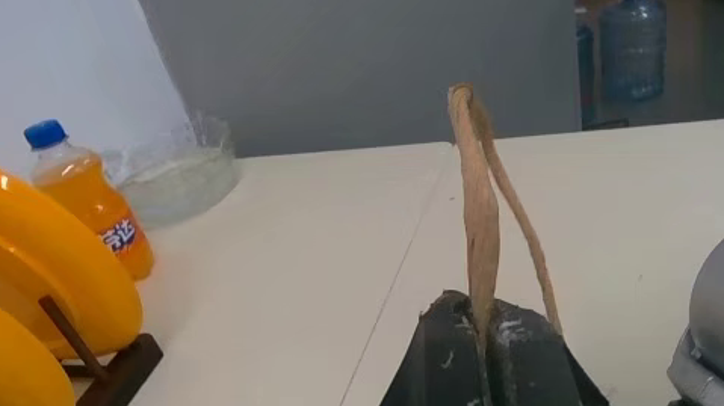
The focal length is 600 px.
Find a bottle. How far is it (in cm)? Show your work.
Location: (67, 172)
Endpoints: (24, 131), (150, 248)
Apparent size = sqrt((150 - 24)^2 + (248 - 131)^2) = 172 px
Actual size ≈ 14.5 cm
Distance = focal length * actual size / apparent size = 600 * 14.5 / 172 = 50.6 cm
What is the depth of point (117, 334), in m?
0.42
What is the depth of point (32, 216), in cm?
35.0
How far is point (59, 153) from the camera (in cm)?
51.0
